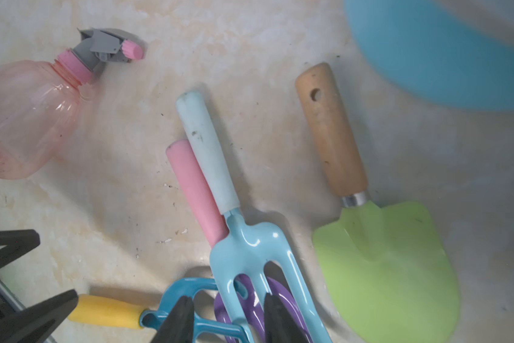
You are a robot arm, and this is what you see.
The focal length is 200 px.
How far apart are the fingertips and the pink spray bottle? 9.8 inches
